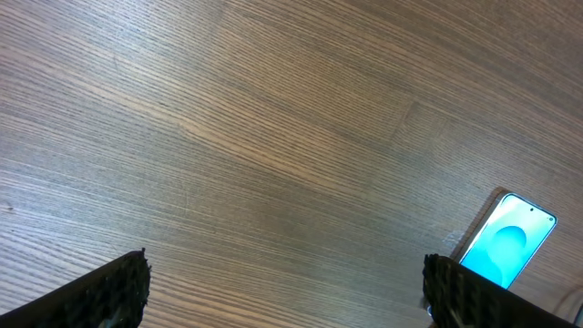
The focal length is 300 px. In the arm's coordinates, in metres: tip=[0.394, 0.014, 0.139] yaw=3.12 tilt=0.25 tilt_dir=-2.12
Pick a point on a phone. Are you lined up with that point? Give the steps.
Phone: at (511, 235)
Spot straight below the gripper: (266, 162)
Error right in the picture: about 0.238 m
Error up in the picture: about -0.076 m
Picture right, in the arm's axes = (cos(yaw), sin(yaw)) = (cos(3.12), sin(3.12)) = (-1.000, 0.022)
Picture up, in the arm's axes = (-sin(yaw), cos(yaw)) = (-0.022, -1.000)
Move = error right * picture right + error up * picture up = 0.238 * (-1.000, 0.022) + (-0.076) * (-0.022, -1.000) = (-0.236, 0.081) m
New position = tip + move = (0.394, 0.014) + (-0.236, 0.081) = (0.158, 0.095) m
Length of the move = sqrt((-0.236)^2 + 0.081^2) = 0.250 m
Lined up (within 0.02 m)? 0.250 >= 0.02, so no
